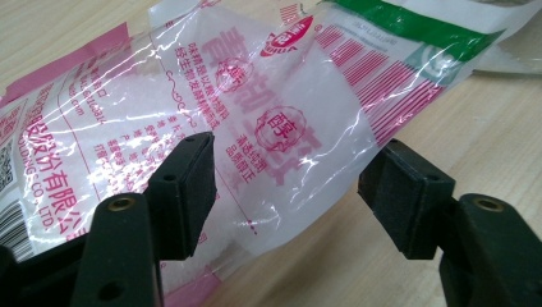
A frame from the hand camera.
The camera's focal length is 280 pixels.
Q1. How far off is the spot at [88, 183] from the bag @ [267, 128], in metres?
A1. 0.070 metres

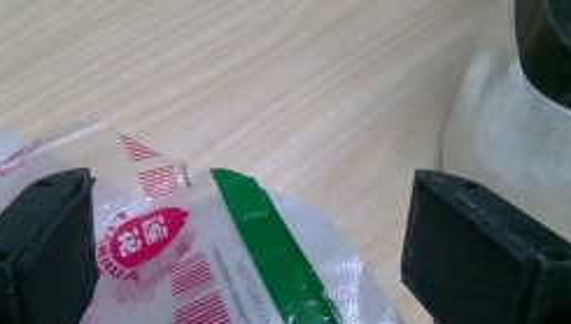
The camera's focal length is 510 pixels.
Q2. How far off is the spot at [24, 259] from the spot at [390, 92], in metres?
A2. 0.192 metres

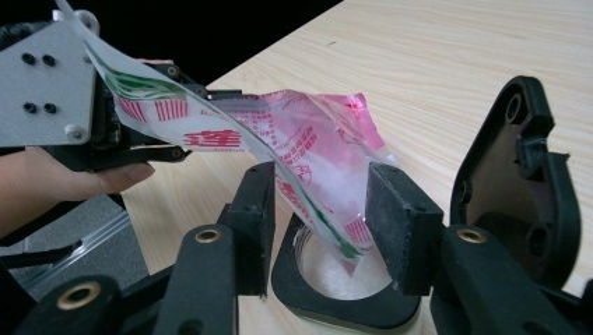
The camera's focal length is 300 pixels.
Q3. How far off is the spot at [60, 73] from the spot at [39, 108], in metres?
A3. 0.017 metres

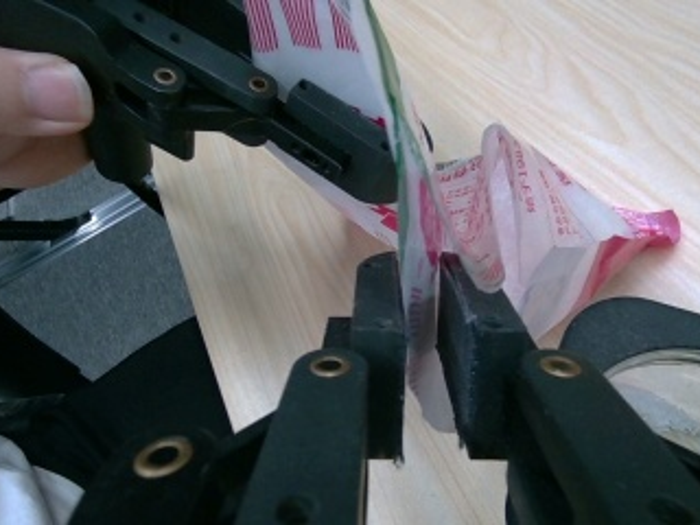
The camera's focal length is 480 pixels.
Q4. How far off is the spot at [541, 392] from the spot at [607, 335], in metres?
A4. 0.068 metres

